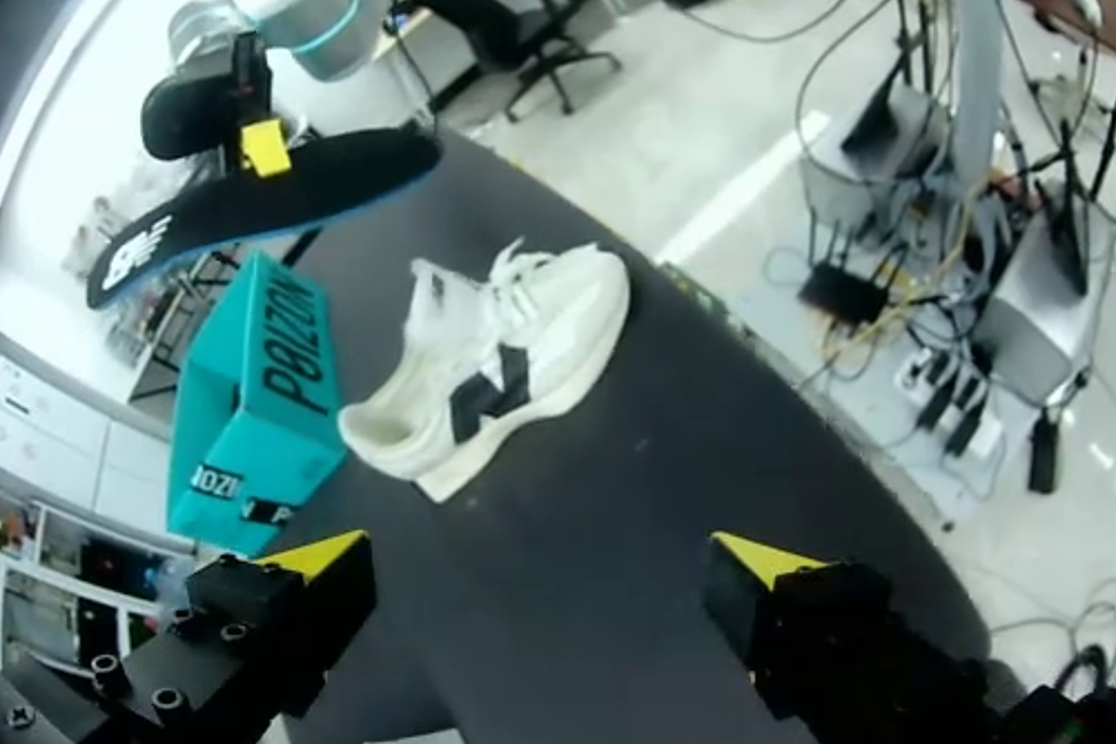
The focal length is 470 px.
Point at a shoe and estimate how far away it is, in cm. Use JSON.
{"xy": [504, 350], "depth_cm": 37.6}
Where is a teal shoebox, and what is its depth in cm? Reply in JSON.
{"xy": [257, 444], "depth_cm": 46.4}
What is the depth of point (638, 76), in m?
1.932
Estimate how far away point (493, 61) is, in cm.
189.1
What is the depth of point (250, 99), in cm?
26.0
